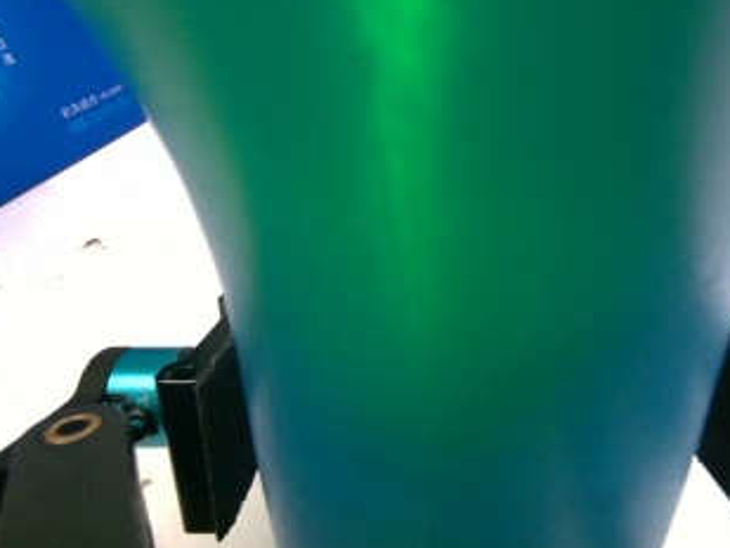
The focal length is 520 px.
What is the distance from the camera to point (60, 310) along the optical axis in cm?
21.9

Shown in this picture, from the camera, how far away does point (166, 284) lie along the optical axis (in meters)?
0.224

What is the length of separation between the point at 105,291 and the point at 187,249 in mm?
38

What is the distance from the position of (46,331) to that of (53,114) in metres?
0.163

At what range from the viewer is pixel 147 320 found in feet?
0.681

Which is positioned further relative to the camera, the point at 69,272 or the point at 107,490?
the point at 69,272

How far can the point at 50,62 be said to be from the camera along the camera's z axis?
0.304 metres

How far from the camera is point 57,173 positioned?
0.321m

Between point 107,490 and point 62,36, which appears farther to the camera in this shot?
point 62,36

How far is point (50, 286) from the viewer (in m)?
0.233

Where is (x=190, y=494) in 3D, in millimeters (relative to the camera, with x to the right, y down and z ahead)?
(-24, 31, 74)

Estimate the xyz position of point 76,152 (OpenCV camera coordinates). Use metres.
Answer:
(-0.174, -0.074, 0.329)

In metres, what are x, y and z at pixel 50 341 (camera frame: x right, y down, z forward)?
(-0.118, 0.026, 0.205)

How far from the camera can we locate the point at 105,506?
0.162 feet

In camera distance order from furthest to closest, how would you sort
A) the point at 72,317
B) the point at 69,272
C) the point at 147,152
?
the point at 147,152
the point at 69,272
the point at 72,317

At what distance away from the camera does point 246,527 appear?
138 mm

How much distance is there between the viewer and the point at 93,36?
323mm

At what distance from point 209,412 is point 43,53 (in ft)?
1.015

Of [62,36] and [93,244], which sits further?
[62,36]

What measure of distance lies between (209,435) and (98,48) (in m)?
0.333

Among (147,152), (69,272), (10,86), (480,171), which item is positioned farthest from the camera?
(147,152)

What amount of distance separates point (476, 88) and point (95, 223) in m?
0.266

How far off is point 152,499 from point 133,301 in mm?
102
